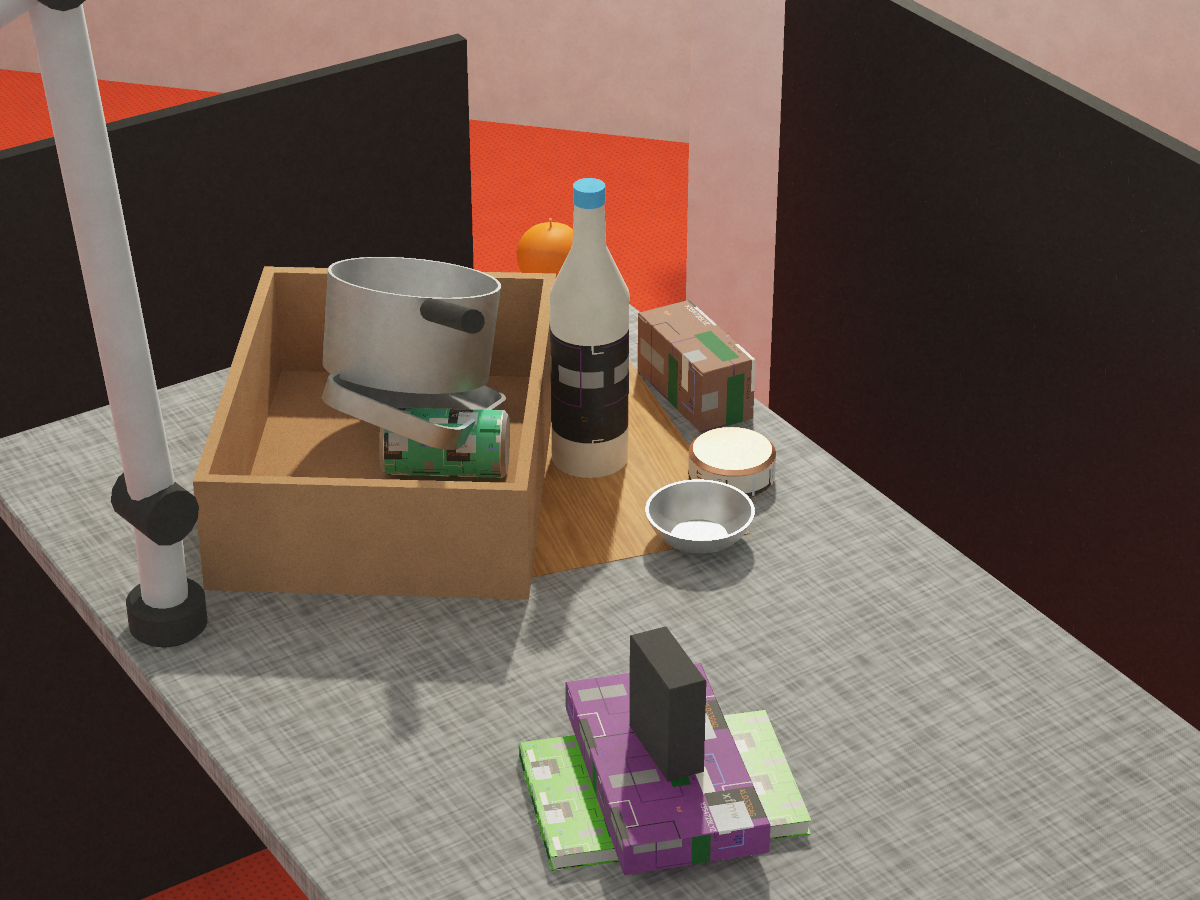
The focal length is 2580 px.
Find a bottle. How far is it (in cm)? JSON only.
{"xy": [589, 347], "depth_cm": 245.3}
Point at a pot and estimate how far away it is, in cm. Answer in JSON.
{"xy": [410, 326], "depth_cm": 245.4}
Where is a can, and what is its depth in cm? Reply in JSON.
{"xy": [733, 459], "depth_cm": 249.6}
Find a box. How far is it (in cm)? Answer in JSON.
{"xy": [667, 703], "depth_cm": 203.7}
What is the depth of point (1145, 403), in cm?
259.6
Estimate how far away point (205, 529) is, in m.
2.338
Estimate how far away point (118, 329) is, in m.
2.128
